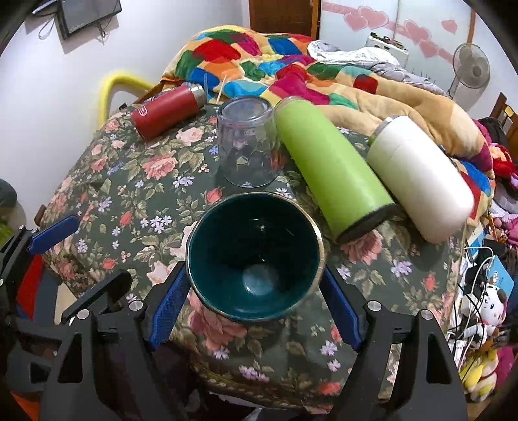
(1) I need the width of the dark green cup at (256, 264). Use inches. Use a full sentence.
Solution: The dark green cup at (256, 264) is roughly 2.8 inches across.
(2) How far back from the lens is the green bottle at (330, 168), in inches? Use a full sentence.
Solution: Seen from the camera, the green bottle at (330, 168) lies at a depth of 6.4 inches.
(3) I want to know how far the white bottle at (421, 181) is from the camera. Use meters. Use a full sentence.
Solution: From where the picture was taken, the white bottle at (421, 181) is about 0.141 meters away.
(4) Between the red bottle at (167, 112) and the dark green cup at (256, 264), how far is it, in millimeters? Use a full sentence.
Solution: The direct distance between the dark green cup at (256, 264) and the red bottle at (167, 112) works out to 268 millimeters.
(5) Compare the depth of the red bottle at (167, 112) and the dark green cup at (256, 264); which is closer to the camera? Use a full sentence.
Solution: Of the red bottle at (167, 112) and the dark green cup at (256, 264), the lower depth value goes to the dark green cup.
